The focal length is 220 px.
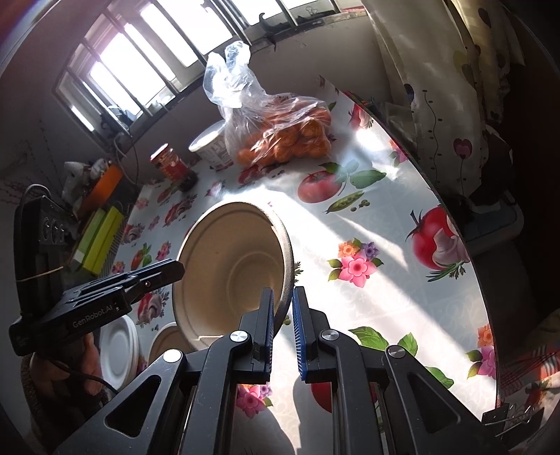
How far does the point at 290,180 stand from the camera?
13.61 inches

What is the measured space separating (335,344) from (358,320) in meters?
0.13

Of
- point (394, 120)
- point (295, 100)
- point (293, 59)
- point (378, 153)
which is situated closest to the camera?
point (378, 153)

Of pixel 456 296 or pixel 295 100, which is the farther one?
pixel 295 100

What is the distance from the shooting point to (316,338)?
0.256ft

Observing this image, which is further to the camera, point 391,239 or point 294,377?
point 391,239

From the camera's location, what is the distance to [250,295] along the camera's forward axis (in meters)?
0.18

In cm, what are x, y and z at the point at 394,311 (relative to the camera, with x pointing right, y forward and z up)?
(10.6, 17.1, -6.8)

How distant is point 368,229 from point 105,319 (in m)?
0.26

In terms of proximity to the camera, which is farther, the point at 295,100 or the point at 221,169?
the point at 221,169

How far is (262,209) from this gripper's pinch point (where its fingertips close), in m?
0.06

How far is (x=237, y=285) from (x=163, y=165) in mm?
435

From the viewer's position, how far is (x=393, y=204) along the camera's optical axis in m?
0.23

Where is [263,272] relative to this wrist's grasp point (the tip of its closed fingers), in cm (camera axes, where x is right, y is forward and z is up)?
(-1.5, 5.4, 0.7)

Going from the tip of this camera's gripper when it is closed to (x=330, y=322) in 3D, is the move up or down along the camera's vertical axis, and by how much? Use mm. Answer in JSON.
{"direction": "down", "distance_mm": 46}

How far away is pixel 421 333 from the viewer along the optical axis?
147 millimetres

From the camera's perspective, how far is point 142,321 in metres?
0.34

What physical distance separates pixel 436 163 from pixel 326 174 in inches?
10.25

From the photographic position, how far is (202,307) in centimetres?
17.9

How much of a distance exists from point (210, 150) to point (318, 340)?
47.7 centimetres

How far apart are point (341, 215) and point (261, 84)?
0.51 meters

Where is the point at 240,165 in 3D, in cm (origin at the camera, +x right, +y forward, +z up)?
(-8.0, 42.3, 15.1)

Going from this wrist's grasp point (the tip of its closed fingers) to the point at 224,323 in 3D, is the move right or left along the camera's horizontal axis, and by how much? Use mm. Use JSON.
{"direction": "left", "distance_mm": 50}

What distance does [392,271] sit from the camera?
0.630 feet

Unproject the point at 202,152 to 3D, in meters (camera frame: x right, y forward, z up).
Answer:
(-0.181, 0.452, 0.199)

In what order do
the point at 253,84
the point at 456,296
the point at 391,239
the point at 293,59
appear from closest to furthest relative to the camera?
1. the point at 456,296
2. the point at 391,239
3. the point at 253,84
4. the point at 293,59

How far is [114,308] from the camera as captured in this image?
4.01 inches
